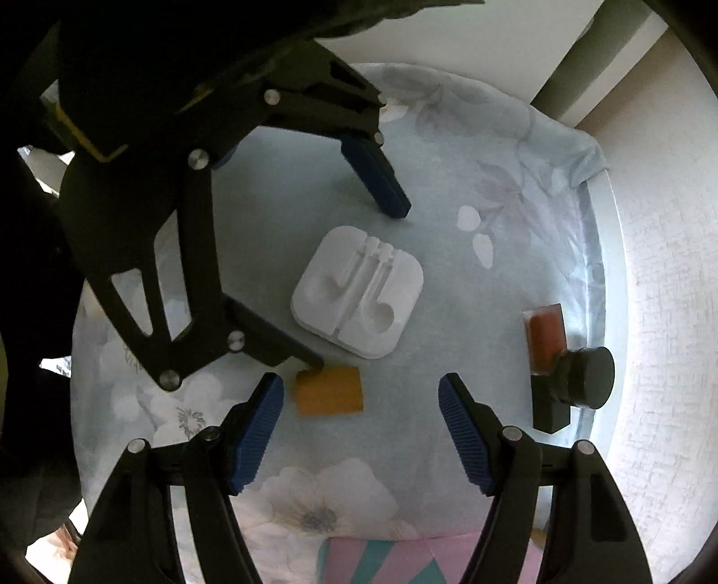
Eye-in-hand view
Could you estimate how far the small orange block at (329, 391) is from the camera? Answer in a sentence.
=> I'd say 0.121 metres.
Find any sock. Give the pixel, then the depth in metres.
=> I don't see the sock anywhere in the frame.
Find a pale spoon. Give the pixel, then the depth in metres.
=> This photo doesn't show any pale spoon.
